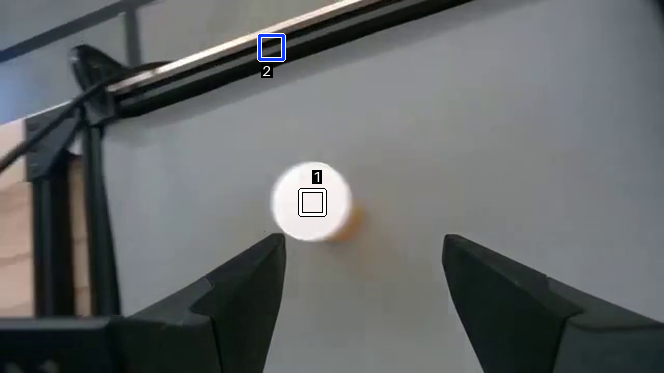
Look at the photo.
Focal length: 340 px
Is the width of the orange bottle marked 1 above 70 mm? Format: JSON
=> {"result": false}
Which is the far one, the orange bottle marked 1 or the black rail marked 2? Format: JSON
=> {"result": "black rail"}
